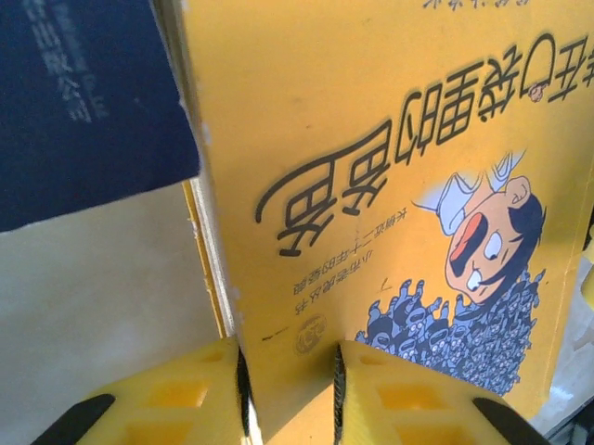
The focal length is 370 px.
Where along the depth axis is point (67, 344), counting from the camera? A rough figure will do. Approximately 3in
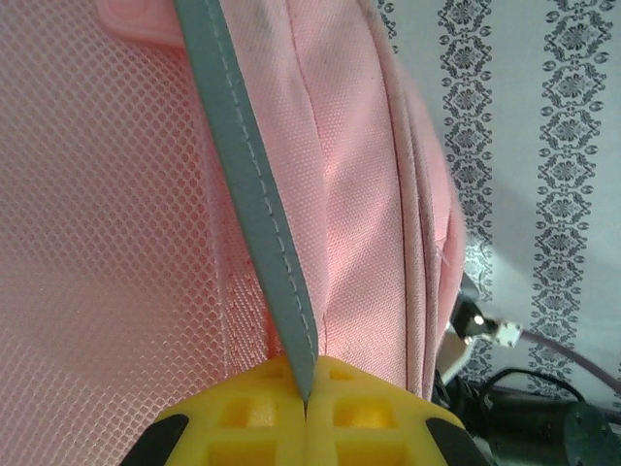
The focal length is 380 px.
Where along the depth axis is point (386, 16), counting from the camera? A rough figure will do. Approximately 23in
